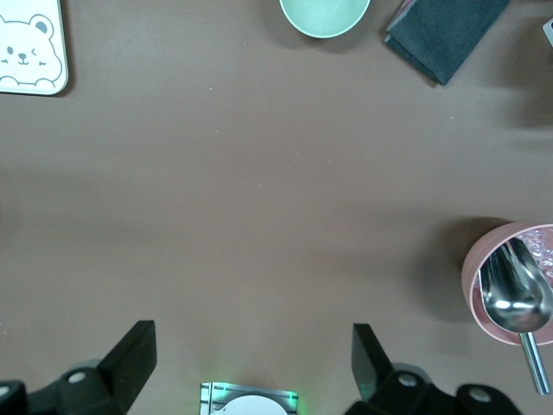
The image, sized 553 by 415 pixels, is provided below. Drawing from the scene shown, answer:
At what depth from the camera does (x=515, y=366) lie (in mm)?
620

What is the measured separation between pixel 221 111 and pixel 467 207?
16.70 inches

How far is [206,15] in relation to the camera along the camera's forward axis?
0.478 metres

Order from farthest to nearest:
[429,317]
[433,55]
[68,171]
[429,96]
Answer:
[429,317], [68,171], [429,96], [433,55]

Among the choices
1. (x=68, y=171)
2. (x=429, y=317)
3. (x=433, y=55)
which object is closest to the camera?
(x=433, y=55)

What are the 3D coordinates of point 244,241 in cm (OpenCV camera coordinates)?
(-5.8, 5.6, 57.2)

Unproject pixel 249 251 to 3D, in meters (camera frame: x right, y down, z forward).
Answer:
(-0.051, 0.073, 0.577)

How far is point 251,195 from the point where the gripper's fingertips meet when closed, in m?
0.396

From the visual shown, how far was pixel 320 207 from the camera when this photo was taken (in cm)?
55.1

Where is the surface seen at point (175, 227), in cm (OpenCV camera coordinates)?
(-17.5, 3.2, 56.9)

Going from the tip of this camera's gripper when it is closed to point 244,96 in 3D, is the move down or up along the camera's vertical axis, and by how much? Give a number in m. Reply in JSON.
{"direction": "up", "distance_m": 0.230}

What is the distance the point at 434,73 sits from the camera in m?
0.472

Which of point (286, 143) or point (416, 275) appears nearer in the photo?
point (286, 143)

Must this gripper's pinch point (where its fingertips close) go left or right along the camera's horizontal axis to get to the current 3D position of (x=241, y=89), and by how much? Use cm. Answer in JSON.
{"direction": "left", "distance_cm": 4.5}

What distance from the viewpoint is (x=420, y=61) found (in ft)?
1.532

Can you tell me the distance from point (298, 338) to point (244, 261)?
0.182m

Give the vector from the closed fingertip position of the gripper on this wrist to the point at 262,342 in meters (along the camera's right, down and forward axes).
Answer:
(-0.020, 0.191, 0.462)

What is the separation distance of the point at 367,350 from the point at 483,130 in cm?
50.6

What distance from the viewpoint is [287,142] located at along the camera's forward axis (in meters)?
0.524

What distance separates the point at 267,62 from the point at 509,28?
1.136 feet

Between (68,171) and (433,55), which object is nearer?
(433,55)

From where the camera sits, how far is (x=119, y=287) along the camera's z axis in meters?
0.605

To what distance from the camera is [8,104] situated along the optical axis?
0.523m

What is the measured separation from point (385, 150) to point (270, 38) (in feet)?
0.794

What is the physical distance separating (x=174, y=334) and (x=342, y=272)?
1.098ft

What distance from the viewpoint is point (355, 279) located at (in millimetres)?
584

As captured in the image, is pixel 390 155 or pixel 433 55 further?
pixel 390 155
